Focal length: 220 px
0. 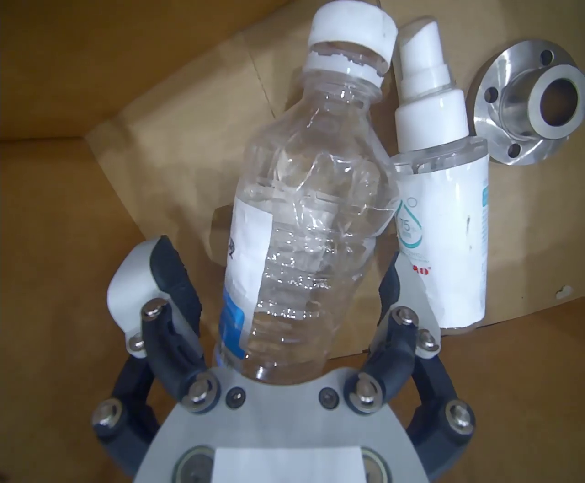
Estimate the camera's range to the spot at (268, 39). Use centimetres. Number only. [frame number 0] 10.8
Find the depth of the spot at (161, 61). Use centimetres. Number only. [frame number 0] 10.6
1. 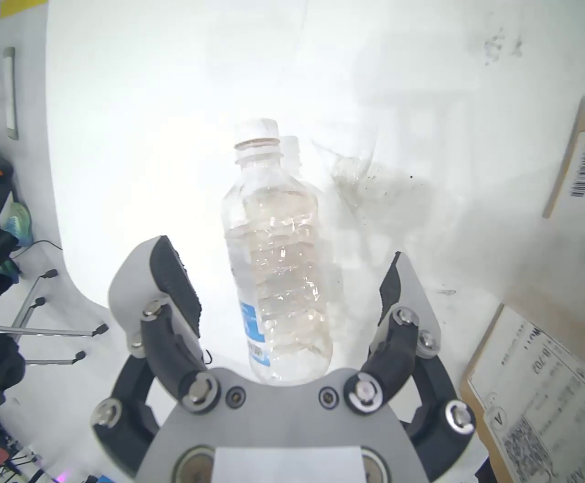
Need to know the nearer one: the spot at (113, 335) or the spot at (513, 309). spot at (513, 309)
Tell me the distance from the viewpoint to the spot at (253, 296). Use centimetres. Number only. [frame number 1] 14.0
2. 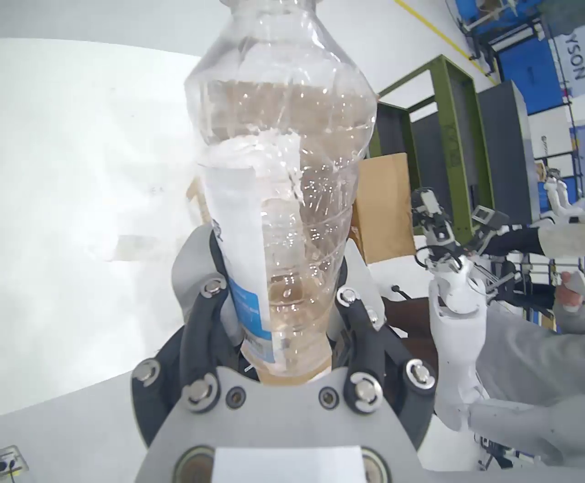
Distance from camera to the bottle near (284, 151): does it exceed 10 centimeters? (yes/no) No.
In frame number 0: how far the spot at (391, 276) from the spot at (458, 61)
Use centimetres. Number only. 11.2
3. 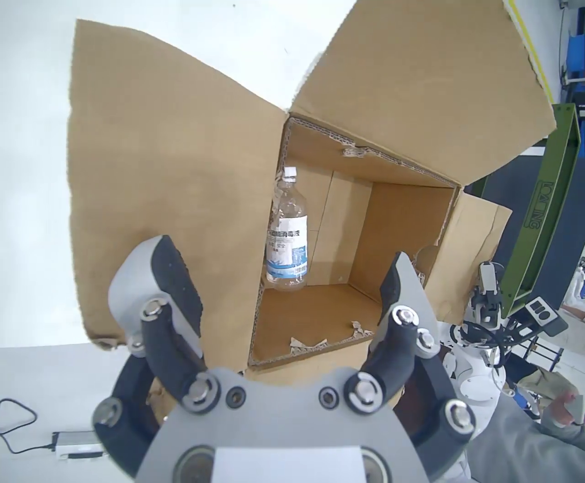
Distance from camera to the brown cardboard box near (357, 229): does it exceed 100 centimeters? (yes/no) No.
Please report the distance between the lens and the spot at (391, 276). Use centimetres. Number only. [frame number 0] 11.0
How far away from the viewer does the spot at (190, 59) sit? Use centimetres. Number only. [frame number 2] 43.6
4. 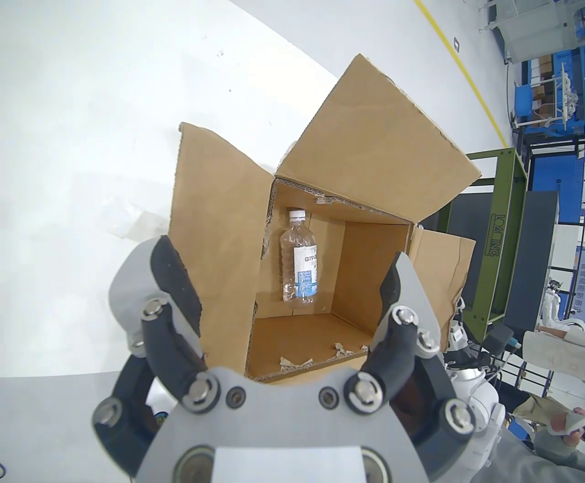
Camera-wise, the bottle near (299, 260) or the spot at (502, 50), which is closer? bottle near (299, 260)
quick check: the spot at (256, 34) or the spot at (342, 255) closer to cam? spot at (256, 34)
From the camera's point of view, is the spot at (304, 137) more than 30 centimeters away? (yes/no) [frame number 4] No.
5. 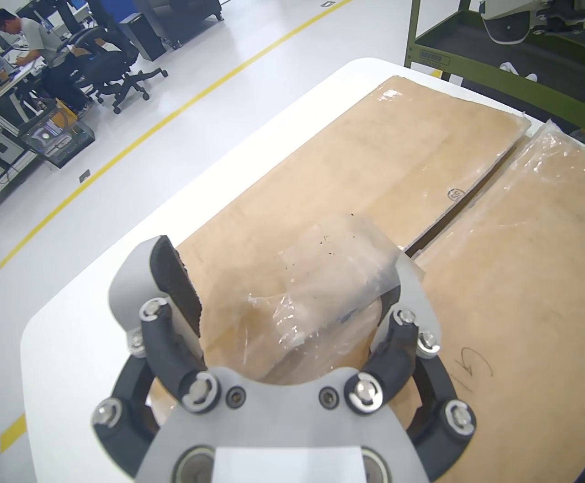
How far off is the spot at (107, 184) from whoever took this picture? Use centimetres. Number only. 163.6
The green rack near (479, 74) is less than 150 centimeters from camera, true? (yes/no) Yes.
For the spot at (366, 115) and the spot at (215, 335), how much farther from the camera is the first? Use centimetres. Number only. 4.6
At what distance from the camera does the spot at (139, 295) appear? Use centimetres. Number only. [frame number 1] 8.4
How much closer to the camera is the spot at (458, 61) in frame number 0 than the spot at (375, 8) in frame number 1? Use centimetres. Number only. 2.8
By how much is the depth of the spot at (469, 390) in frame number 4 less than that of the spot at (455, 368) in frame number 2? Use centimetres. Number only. 7.1
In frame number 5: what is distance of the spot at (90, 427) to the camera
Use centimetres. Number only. 29.3
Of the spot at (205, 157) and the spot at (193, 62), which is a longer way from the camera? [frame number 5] spot at (193, 62)
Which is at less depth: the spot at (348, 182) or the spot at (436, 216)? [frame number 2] spot at (348, 182)
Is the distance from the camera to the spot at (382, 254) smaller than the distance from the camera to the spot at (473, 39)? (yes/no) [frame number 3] No.
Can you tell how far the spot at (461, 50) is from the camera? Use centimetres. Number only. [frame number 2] 316.3
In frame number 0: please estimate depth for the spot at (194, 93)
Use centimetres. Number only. 12.0
